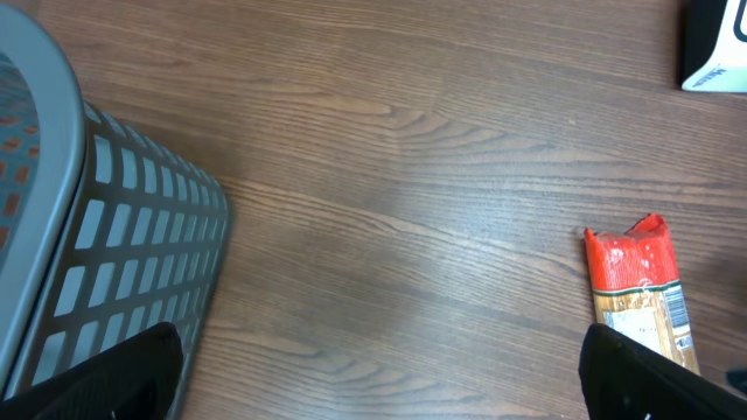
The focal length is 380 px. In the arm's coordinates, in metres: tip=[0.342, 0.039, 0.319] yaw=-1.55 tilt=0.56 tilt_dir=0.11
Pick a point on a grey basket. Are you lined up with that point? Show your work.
Grey basket: at (120, 222)
Where the gripper would land: (389, 270)
Offset right in the picture ≈ -0.157 m
Offset up in the picture ≈ 0.038 m
Picture right, in the arm's axes = (cos(yaw), sin(yaw)) = (cos(-1.55), sin(-1.55)) = (0.021, -1.000)
Picture up, in the arm's axes = (-sin(yaw), cos(yaw)) = (1.000, 0.021)
Move = offset right × picture right + offset up × picture up = -0.157 × (0.021, -1.000) + 0.038 × (1.000, 0.021) = (0.035, 0.158) m
New position = tip + move = (0.342, 0.039) + (0.035, 0.158) = (0.377, 0.197) m
Distance to move = √(0.035² + 0.158²) = 0.162 m
Lined up (within 0.02 m)? 0.162 ≥ 0.02, so no
